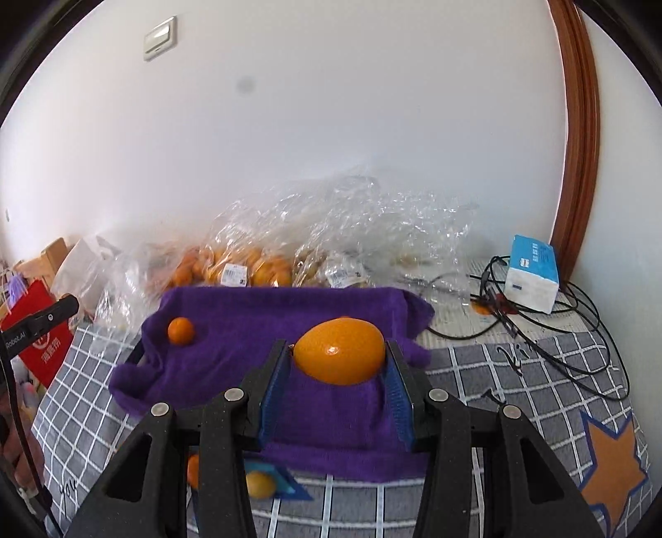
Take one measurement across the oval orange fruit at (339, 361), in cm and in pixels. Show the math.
Real size ~ 3.0 cm
Endpoints: (339, 318), (339, 385)
Size in the image = 385 - 318 = 67 px
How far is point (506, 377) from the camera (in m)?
0.226
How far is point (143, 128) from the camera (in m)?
0.312
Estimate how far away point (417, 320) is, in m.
0.314
